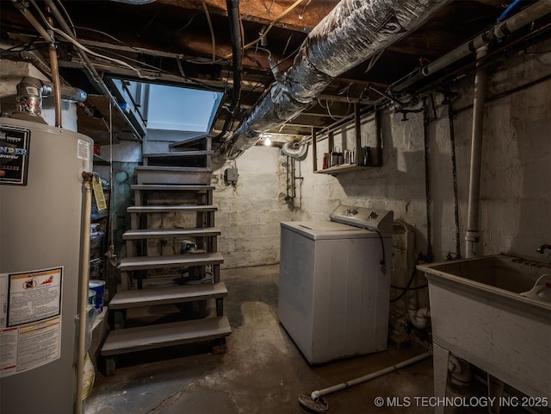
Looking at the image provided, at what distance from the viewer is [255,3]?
135 centimetres

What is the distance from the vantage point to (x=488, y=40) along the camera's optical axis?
1.34 metres

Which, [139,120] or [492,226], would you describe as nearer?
[492,226]

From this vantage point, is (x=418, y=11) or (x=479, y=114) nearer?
(x=418, y=11)

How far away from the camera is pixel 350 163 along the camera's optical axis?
104 inches

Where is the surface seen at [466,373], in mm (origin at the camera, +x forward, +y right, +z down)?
(1637, 1242, 1080)

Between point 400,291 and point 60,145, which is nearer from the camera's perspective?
point 60,145

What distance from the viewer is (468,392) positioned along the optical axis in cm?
161

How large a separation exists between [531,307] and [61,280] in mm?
1734

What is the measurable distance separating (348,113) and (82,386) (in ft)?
10.5

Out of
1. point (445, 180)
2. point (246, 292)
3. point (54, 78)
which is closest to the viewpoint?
point (54, 78)

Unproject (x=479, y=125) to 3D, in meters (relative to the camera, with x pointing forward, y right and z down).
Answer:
(1.58, 1.29, -0.51)

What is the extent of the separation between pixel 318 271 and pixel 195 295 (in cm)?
107

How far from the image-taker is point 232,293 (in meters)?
3.33

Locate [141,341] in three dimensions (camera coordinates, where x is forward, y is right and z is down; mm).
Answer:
(1882, -1003, 1009)

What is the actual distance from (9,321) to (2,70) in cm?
138

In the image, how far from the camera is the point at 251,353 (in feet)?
6.82

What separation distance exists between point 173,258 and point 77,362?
4.49 ft

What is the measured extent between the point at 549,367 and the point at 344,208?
6.02ft

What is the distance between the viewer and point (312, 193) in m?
4.10

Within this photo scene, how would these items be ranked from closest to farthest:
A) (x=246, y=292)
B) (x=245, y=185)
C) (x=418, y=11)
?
(x=418, y=11) < (x=246, y=292) < (x=245, y=185)

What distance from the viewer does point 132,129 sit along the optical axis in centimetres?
312

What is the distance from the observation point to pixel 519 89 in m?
1.45
